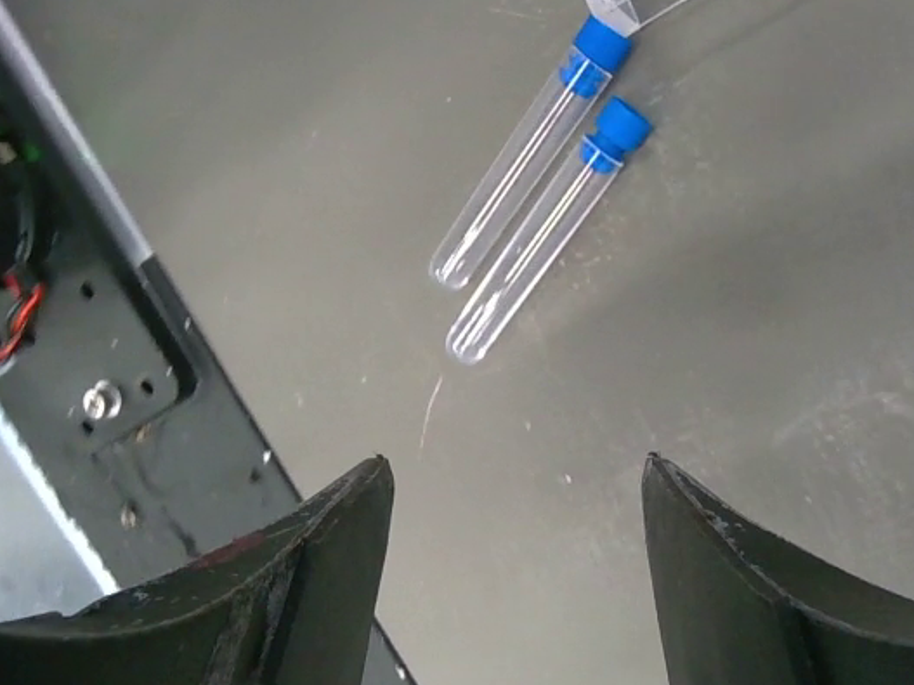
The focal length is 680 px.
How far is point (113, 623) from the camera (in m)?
0.063
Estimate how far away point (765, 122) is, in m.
0.168
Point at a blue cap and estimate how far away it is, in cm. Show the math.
Pixel: (606, 47)
Endpoints: (580, 31), (624, 59)
Apparent size = sqrt((624 - 580)**2 + (59 - 31)**2) = 52 px
True size ~ 1.3 cm
Distance from the camera = focal length * true size / apparent size = 680 * 1.3 / 52 = 17.0 cm
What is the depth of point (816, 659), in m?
0.061
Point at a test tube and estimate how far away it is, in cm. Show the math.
Pixel: (587, 174)
Endpoints: (452, 354), (634, 111)
Apparent size = sqrt((634 - 452)**2 + (354 - 111)**2) = 304 px
True size ~ 9.1 cm
Distance from the camera = focal length * true size / apparent size = 680 * 9.1 / 304 = 20.4 cm
